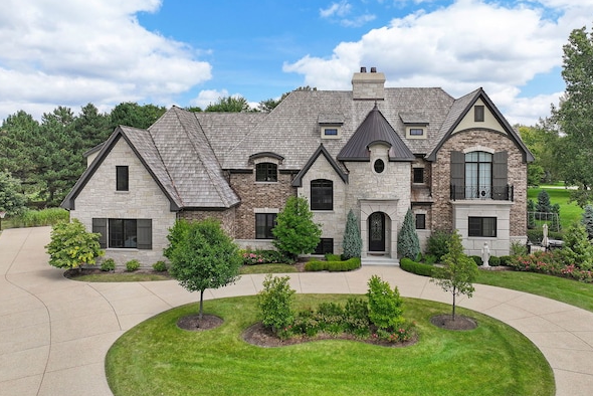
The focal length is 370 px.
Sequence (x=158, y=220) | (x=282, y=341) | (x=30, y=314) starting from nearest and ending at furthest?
(x=282, y=341)
(x=30, y=314)
(x=158, y=220)

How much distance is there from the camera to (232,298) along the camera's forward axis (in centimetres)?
1717

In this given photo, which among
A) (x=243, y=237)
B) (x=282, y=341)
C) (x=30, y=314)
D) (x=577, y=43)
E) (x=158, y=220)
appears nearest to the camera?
(x=282, y=341)

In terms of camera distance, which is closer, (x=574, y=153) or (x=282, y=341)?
(x=282, y=341)

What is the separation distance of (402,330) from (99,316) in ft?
38.5

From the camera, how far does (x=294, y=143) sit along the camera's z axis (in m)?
26.8

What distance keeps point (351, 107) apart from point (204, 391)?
2356 cm

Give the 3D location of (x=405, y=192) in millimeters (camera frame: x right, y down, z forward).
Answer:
(7082, -360, 24211)

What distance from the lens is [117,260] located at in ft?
72.9

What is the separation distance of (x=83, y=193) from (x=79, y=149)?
29408 millimetres

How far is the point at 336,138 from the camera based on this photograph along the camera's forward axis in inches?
1053

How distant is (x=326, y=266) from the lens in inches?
867

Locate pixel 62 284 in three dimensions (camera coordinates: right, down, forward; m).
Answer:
(-11.98, 4.46, 19.27)

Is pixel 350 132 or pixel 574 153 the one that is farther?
pixel 574 153

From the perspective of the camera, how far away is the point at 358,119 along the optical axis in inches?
1098

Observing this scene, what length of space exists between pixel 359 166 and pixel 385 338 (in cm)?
1355

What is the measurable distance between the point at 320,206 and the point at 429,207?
757 centimetres

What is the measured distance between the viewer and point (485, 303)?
1642cm

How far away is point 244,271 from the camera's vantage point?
22.0 meters

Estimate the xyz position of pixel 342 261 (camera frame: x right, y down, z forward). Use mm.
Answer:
(2724, 3795, 22177)

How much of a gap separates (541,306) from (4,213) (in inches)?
1675

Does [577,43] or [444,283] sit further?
[577,43]

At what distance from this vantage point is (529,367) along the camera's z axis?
10743 mm
